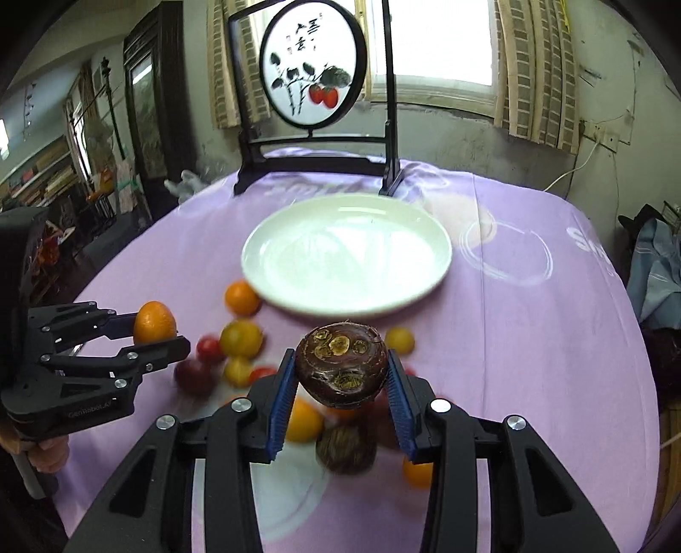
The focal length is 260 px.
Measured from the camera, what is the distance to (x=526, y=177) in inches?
31.65

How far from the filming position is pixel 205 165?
1352 millimetres

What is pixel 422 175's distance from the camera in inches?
20.03

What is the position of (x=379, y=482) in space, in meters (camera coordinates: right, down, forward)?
(0.027, 0.139, 0.150)

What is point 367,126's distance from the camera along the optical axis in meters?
0.959

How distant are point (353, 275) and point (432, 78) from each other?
3.236 ft

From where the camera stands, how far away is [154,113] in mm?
969

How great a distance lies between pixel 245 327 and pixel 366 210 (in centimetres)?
26.2

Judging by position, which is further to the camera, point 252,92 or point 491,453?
point 252,92

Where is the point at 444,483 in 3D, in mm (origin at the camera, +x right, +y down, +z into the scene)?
(23, 43, 44)

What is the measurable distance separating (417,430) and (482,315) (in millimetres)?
223

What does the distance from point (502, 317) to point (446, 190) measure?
301 mm

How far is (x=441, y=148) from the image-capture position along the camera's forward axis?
0.905m

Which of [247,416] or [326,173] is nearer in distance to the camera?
[247,416]

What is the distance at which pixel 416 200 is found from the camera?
432 millimetres

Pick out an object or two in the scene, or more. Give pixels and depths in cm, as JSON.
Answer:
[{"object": "round painted screen", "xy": [313, 72], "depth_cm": 35.8}, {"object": "plate", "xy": [347, 255], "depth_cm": 33.1}, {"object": "dark brown fruit", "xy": [341, 364], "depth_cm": 10.3}, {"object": "orange", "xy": [154, 322], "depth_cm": 14.3}]

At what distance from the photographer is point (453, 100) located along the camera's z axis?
745mm

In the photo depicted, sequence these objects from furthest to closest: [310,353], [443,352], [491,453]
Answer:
[443,352]
[310,353]
[491,453]
